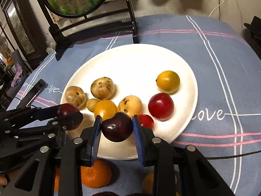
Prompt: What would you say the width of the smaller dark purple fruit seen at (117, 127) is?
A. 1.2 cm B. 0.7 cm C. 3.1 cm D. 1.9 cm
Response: C

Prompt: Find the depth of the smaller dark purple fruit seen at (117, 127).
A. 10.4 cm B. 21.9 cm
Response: A

